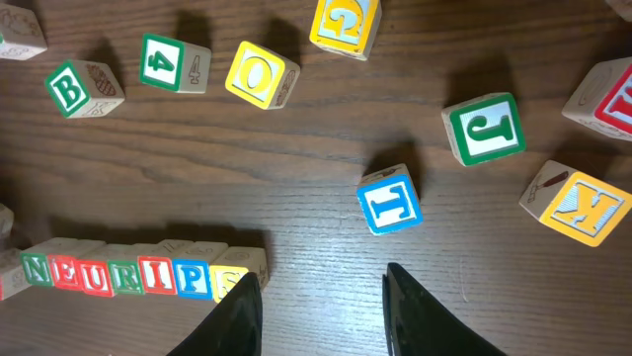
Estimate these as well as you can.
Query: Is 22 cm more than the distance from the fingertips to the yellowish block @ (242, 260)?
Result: yep
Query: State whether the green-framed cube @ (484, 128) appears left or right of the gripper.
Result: Compared with the jaws, the green-framed cube @ (484, 128) is off to the right.
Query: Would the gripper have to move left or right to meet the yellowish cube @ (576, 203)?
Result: The yellowish cube @ (576, 203) is positioned to the gripper's right.
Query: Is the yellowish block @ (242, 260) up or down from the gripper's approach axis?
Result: For pointing at the yellowish block @ (242, 260), the required vertical shift in the end effector's frame is down.
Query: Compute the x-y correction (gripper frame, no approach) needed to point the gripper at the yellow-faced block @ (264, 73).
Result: To center the yellow-faced block @ (264, 73) on the tool axis, the gripper moves 2.8 cm left and 4.9 cm up.
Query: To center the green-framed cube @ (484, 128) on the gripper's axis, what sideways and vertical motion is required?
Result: To center the green-framed cube @ (484, 128) on the tool axis, the gripper moves 8.5 cm right and 2.7 cm up.
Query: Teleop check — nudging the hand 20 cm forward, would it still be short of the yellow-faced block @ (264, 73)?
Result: nope
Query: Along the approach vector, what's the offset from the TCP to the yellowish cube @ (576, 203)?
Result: For the fingertips to be even with the yellowish cube @ (576, 203), the arm must advance 6.6 cm.
